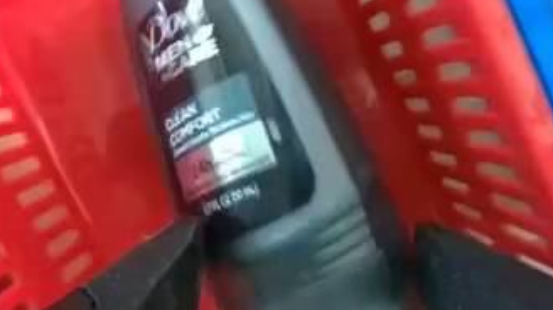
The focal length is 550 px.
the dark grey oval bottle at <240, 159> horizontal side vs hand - left
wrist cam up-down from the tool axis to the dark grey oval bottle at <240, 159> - 0.7 in up
